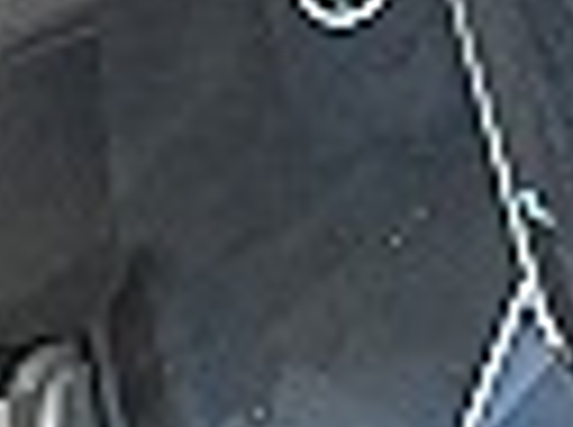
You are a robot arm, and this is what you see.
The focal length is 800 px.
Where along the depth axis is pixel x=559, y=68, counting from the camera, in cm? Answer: 72.9
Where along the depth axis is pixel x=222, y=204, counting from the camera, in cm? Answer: 48.6
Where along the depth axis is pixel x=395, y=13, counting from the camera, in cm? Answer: 47.8
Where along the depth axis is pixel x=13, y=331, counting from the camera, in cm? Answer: 53.7
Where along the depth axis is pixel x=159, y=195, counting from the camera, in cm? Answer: 50.1
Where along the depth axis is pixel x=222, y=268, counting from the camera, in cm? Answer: 47.6
